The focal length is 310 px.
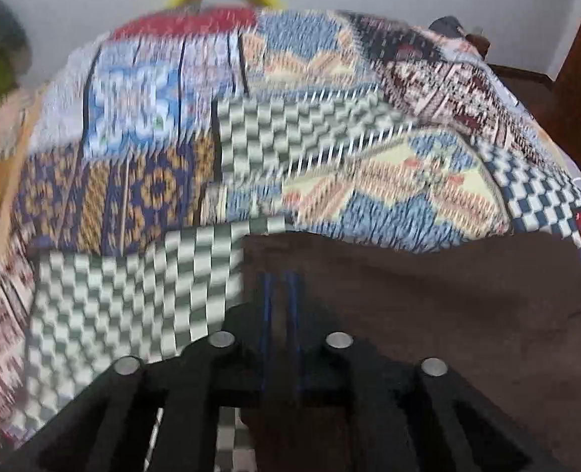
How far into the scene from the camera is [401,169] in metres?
0.244

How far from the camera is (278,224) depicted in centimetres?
24.6

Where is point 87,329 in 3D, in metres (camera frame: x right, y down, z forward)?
(-0.186, 0.093, 0.230)

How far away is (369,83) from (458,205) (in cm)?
21.8

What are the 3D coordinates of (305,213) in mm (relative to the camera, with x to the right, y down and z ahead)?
(12, -18, 249)

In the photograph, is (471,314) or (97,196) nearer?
(471,314)

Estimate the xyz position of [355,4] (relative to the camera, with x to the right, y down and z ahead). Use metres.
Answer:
(0.280, -0.949, 0.984)

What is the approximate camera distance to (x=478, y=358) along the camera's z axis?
14.0 cm

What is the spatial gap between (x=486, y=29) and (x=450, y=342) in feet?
5.821

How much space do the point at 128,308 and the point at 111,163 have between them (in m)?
0.173

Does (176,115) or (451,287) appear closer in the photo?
(451,287)

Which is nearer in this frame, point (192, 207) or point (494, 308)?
point (494, 308)

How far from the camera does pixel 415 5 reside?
99.9 centimetres

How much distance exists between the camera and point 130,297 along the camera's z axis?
0.811 feet

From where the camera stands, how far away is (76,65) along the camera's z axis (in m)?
0.322

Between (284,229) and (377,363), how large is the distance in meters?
0.179

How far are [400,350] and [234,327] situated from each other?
0.325 feet

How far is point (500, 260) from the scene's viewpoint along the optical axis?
18.1cm

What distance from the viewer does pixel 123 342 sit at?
0.729ft

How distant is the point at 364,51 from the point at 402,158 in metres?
0.239

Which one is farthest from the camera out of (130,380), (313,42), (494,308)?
(313,42)

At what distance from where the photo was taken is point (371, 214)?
0.763 ft

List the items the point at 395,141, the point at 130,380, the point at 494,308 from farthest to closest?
the point at 395,141 > the point at 494,308 > the point at 130,380
